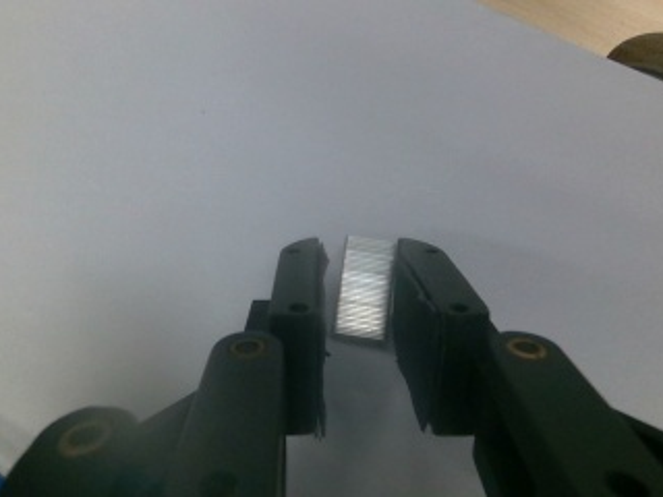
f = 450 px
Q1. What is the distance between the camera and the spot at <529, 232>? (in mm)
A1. 118 millimeters

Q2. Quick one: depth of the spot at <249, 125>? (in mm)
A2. 128 millimeters

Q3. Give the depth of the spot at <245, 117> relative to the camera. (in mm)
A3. 129 millimeters

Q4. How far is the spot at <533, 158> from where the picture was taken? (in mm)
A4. 124 millimeters

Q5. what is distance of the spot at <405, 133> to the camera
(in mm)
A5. 126 millimeters

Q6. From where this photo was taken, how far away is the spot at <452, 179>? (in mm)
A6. 122 millimeters

